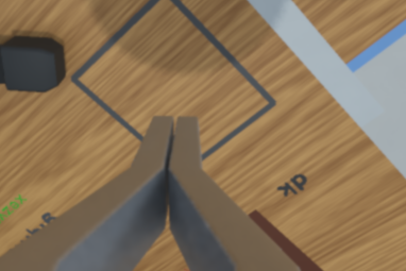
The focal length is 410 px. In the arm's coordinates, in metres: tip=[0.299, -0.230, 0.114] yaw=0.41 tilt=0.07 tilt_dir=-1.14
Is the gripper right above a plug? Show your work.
Plug: pixel (21, 64)
Going straight down, the gripper lands at: (188, 53)
Offset right in the picture ≈ -0.078 m
Offset up in the picture ≈ 0.000 m
Picture right, in the arm's axes = (cos(yaw), sin(yaw)) = (cos(0.41), sin(0.41)) = (0.917, 0.399)
Picture up, in the arm's axes = (-sin(yaw), cos(yaw)) = (-0.399, 0.917)
Move = offset right × picture right + offset up × picture up = -0.078 × (0.917, 0.399) + 0.000 × (-0.399, 0.917) = (-0.072, -0.031) m
New position = tip + move = (0.299, -0.230) + (-0.072, -0.031) = (0.227, -0.261) m
Length of the move = √((-0.072)² + (-0.031)²) = 0.078 m
Lined up (within 0.02 m)? 0.078 ≥ 0.02, so no
